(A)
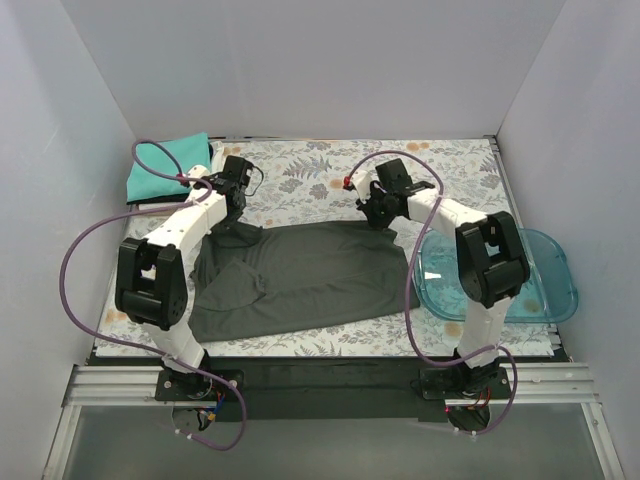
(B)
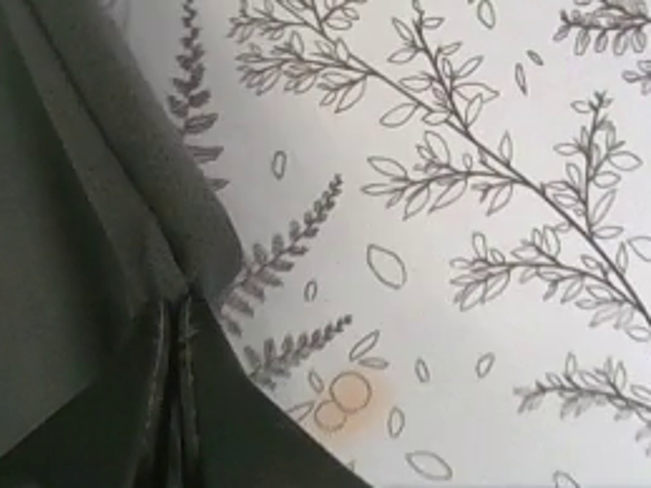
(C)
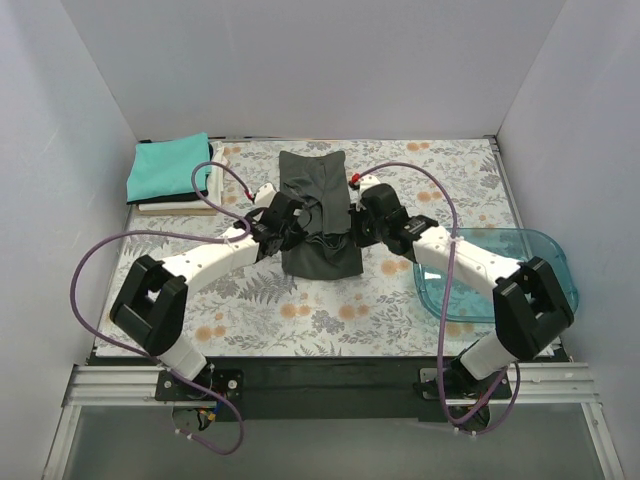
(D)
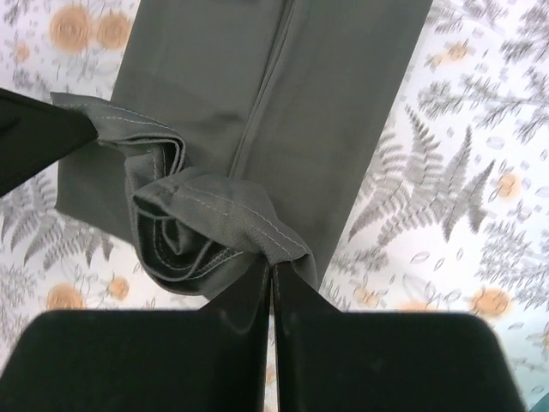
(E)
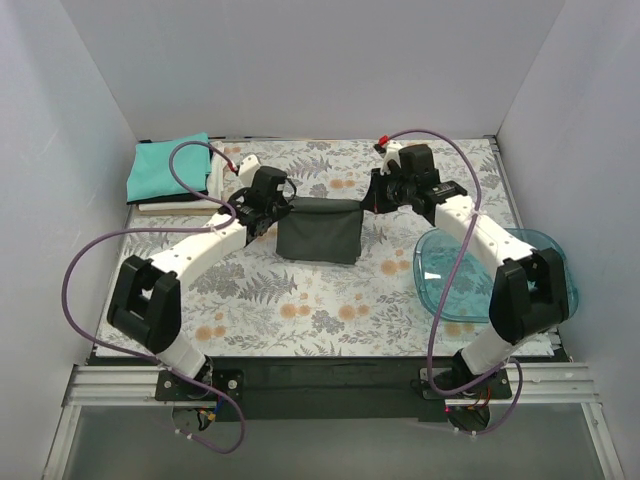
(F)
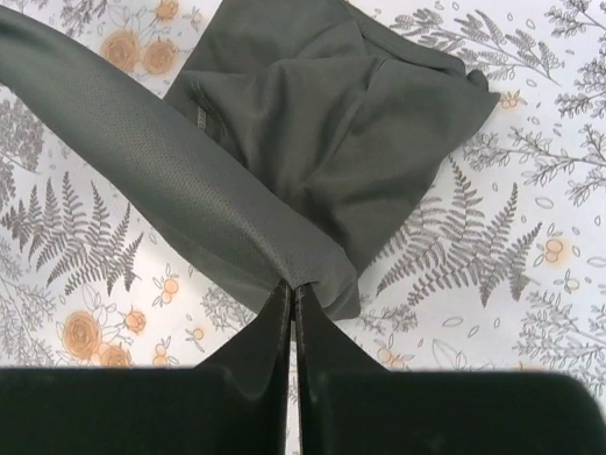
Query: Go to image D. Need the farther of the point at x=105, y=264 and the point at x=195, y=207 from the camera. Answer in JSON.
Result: {"estimate": "point at x=105, y=264"}
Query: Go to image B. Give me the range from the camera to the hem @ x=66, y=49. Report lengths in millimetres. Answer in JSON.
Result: {"estimate_mm": 160}
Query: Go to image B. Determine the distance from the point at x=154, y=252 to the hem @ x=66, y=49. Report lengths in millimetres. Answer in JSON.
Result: {"estimate_mm": 39}
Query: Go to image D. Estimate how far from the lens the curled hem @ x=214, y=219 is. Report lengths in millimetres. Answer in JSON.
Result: {"estimate_mm": 138}
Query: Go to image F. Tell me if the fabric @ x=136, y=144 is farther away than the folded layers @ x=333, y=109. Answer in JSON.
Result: {"estimate": false}
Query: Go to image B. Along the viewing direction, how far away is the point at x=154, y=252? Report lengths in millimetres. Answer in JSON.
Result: {"estimate_mm": 174}
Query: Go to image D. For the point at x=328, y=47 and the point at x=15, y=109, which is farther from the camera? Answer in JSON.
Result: {"estimate": "point at x=328, y=47"}
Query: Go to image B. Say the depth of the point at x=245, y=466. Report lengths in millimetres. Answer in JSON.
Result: {"estimate_mm": 84}
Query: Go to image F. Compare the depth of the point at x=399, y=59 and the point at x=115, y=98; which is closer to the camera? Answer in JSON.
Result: {"estimate": "point at x=115, y=98"}
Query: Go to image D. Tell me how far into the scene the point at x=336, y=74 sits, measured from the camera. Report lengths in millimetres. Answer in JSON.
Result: {"estimate_mm": 240}
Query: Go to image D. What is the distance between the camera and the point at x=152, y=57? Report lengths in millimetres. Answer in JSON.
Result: {"estimate_mm": 266}
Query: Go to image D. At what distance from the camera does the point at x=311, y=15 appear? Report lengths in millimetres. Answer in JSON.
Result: {"estimate_mm": 242}
